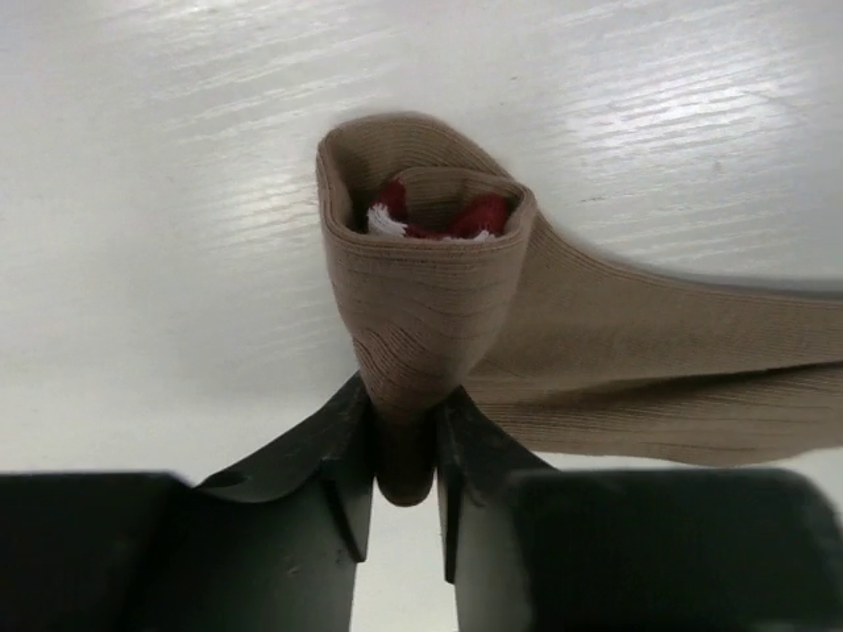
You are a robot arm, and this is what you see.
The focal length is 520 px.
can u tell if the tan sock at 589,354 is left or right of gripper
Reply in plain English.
For alignment with the tan sock at 589,354, the direction of travel is right.
